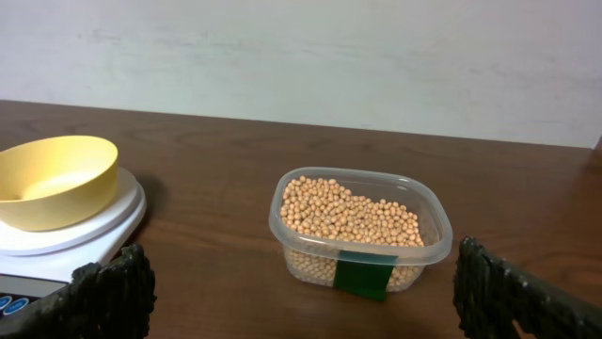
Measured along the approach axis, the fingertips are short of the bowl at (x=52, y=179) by 21.9 centimeters.
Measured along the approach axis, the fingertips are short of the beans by 18.3 centimeters.
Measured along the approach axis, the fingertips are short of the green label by 12.9 centimeters.
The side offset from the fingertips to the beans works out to 5.1 centimeters to the right.
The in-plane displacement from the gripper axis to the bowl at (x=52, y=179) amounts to 26.8 centimeters to the left and 7.6 centimeters down.
